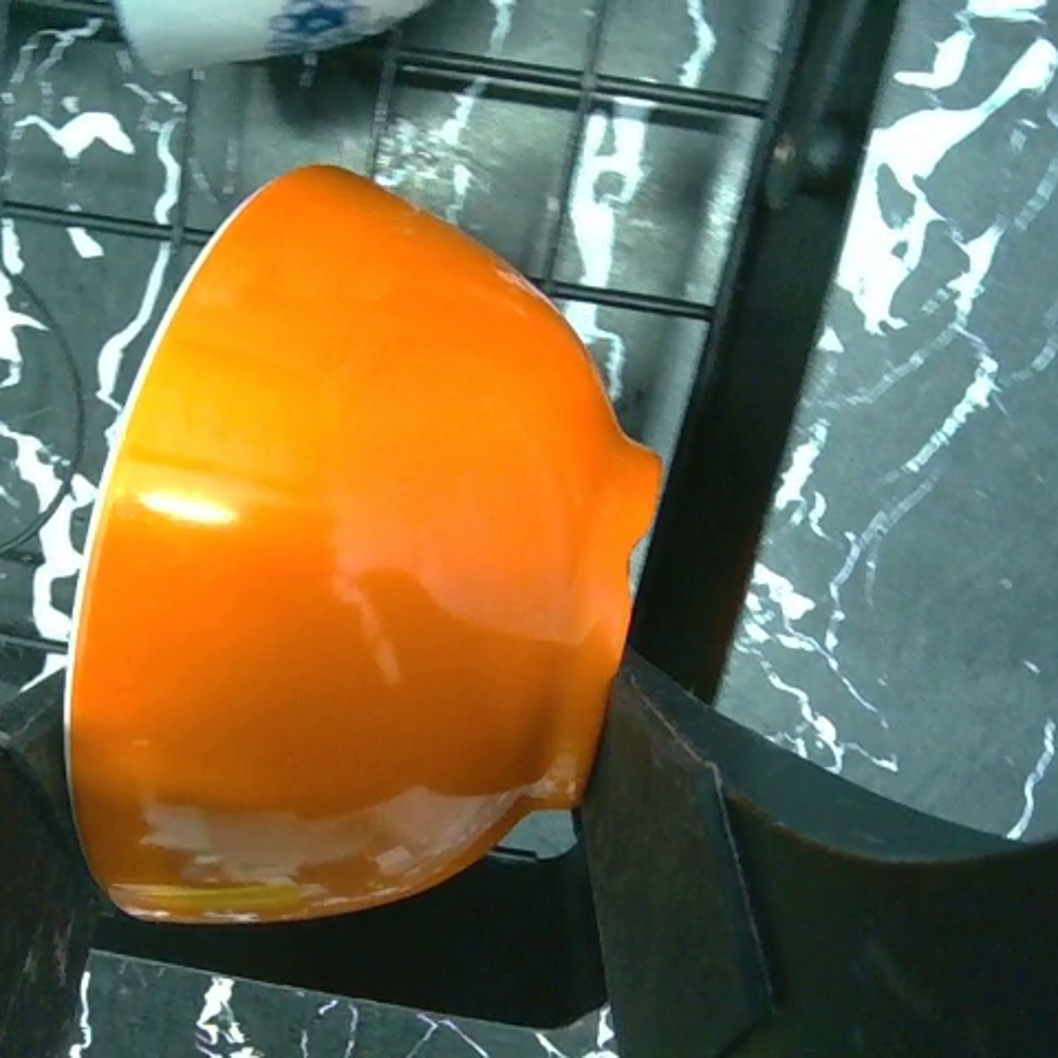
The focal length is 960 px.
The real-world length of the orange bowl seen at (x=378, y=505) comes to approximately 9.0 cm.
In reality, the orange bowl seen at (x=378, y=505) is 6.3 cm wide.
